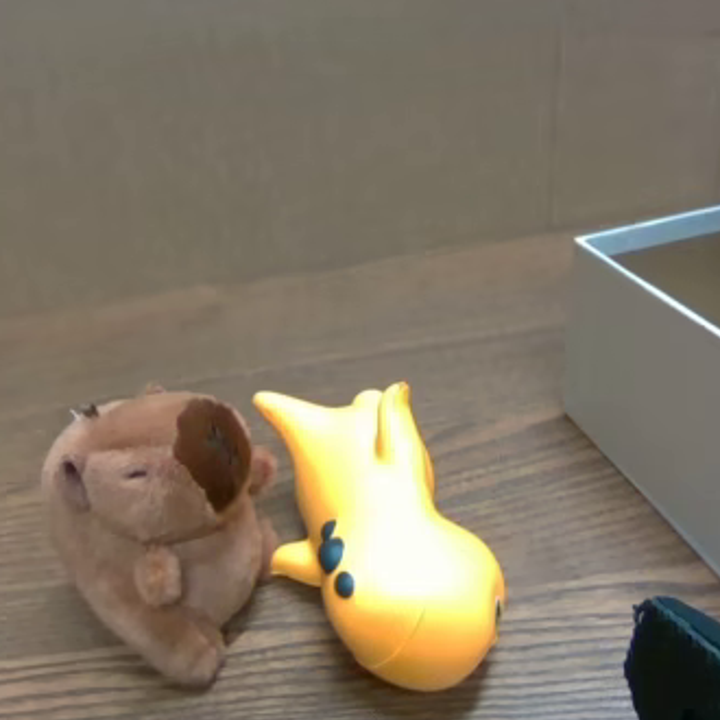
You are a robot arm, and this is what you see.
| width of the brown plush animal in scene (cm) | 10.1 |
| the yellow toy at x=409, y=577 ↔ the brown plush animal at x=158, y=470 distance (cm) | 9.2 |
